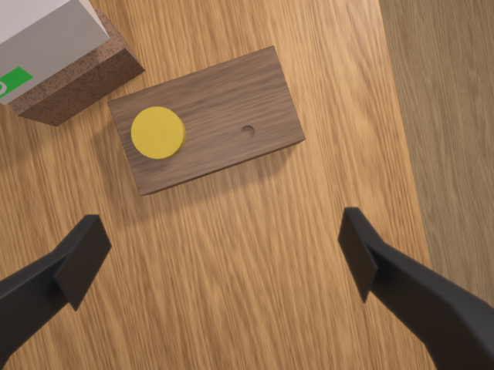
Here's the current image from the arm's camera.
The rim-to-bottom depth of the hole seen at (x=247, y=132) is 3 mm.
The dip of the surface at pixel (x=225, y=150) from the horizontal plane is 0 degrees.
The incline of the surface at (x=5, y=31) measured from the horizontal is 21 degrees.
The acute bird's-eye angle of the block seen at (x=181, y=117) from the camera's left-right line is 19 degrees.
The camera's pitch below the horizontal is 88 degrees.
